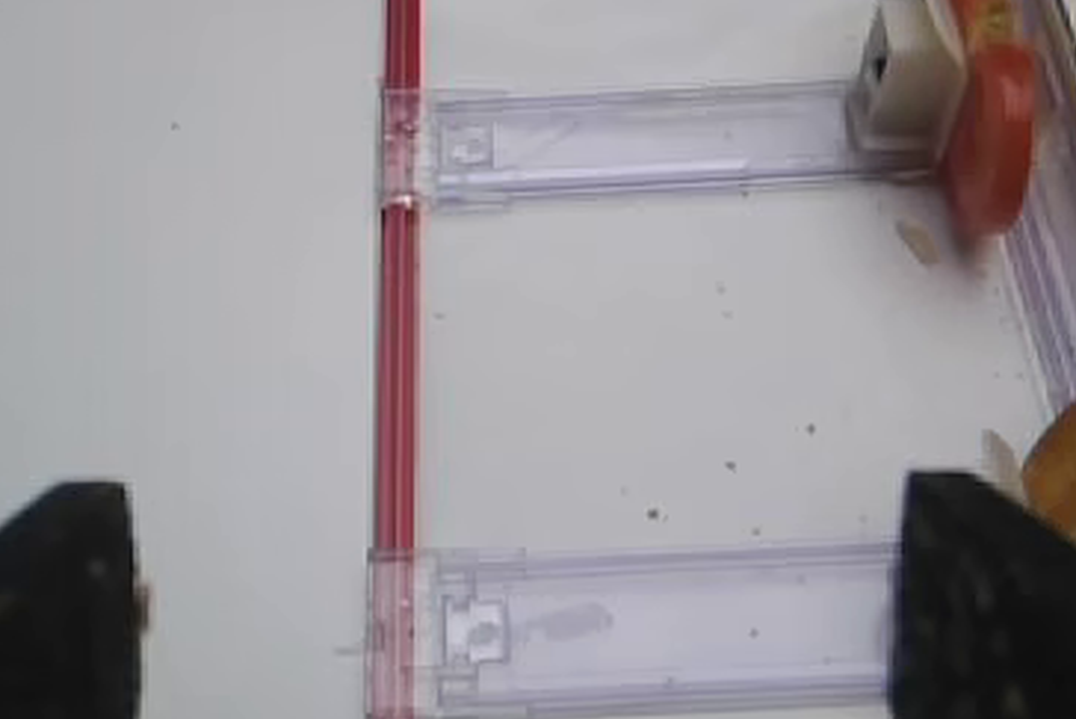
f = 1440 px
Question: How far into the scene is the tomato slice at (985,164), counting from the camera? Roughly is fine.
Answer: 35 centimeters

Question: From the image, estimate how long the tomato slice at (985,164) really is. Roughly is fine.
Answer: 5 centimeters

